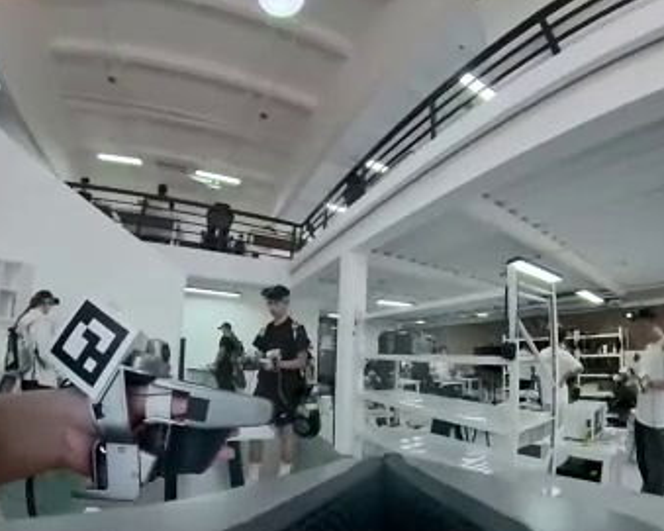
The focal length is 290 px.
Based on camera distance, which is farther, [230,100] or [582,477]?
[230,100]

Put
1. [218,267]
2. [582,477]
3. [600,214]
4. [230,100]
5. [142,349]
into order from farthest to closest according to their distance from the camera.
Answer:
1. [230,100]
2. [218,267]
3. [600,214]
4. [582,477]
5. [142,349]

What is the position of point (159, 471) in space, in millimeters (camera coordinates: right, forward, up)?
(-161, 212, -172)

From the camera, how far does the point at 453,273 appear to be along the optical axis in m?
4.44

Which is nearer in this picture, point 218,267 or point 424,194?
point 424,194

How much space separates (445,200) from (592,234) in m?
2.05

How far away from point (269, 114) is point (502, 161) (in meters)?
5.61

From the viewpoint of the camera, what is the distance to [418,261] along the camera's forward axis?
165.57 inches

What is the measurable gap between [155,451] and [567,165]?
259.3 centimetres

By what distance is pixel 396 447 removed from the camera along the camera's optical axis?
213.4 cm

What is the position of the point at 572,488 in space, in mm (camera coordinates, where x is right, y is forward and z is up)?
(670, 519, -626)

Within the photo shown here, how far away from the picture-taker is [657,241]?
2243 millimetres

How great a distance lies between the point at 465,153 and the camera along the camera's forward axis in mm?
1842

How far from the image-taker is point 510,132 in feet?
4.97

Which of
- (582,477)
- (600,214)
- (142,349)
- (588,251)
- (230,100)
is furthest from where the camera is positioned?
(230,100)

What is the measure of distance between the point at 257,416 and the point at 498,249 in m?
3.81

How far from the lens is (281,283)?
533.0cm

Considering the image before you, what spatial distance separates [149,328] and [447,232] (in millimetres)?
3533

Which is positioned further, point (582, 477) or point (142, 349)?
point (582, 477)

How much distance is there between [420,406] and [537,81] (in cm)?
234.6

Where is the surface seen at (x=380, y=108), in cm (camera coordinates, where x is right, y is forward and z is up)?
(84.5, 544.1, 302.9)

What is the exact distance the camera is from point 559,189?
2.03m

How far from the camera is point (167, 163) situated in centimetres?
700.7
